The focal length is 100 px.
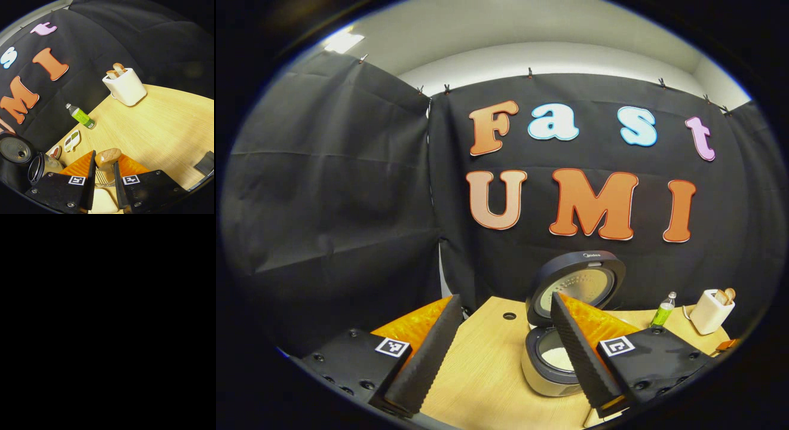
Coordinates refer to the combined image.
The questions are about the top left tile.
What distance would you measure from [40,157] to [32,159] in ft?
0.443

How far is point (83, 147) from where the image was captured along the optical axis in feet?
1.479

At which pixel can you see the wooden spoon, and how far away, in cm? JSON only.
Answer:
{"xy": [106, 159], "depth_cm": 10.3}

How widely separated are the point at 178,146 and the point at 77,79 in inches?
28.17

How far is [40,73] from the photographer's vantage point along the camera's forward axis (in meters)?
0.538

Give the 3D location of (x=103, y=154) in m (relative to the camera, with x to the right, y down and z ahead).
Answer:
(-0.004, 0.069, 0.109)

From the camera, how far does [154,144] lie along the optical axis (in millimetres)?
244

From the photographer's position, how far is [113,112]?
535 mm

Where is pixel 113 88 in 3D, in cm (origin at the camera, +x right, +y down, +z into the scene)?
(3.0, -9.1, 41.7)

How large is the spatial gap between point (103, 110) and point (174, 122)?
0.451 m

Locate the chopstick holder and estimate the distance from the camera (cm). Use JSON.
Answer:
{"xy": [99, 180], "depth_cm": 22.7}

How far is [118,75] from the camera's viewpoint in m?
0.395

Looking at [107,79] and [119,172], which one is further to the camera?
[107,79]

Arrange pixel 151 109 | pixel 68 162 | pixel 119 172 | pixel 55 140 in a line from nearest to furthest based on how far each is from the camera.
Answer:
pixel 119 172
pixel 151 109
pixel 68 162
pixel 55 140

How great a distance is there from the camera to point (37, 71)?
52.4cm

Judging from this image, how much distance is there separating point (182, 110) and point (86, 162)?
32.8 centimetres

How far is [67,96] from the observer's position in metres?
0.669

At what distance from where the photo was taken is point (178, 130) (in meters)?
0.215

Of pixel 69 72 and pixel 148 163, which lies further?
pixel 69 72
